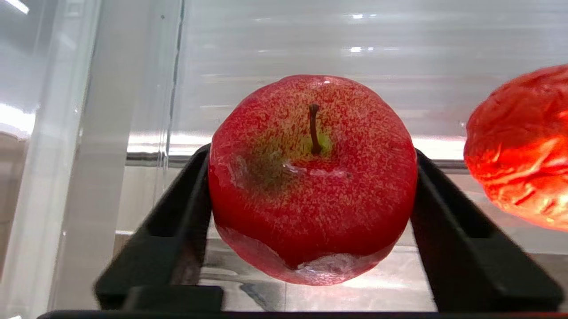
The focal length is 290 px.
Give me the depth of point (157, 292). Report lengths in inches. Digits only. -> 2.3
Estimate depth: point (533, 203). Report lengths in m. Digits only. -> 0.116
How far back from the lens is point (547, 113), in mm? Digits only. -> 106
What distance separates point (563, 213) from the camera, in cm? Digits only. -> 11.0
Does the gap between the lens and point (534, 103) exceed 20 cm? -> no
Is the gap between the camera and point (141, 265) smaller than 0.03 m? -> no
